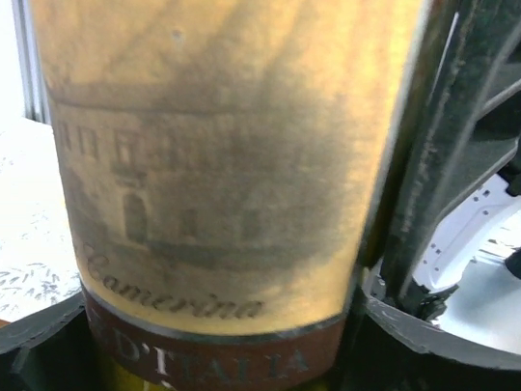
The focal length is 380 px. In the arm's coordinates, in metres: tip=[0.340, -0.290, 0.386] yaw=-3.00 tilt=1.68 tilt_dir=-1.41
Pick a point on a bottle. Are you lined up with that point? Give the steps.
Bottle: pixel (223, 125)
Spot straight below the gripper: below the image
Gap right in the image ≈ -0.021 m
Gap up in the image ≈ -0.050 m (measured parallel to the ground, though from here the point appears above the landing spot)
Image right, in the arm's axes = (cos(yaw), sin(yaw)) = (cos(-3.00), sin(-3.00)) = (-0.990, -0.141)
Image up, in the arm's axes = (-sin(yaw), cos(yaw)) = (0.141, -0.990)
Move = gap right · image right + gap up · image up = -0.021 · (-0.990, -0.141) + (-0.050) · (0.141, -0.990) = (0.014, 0.052) m
New position = tip + move = (0.340, -0.290) + (0.014, 0.052) = (0.354, -0.238) m
Distance to move = √(0.014² + 0.052²) = 0.054 m
Lined up (within 0.02 m)? 0.054 ≥ 0.02, so no
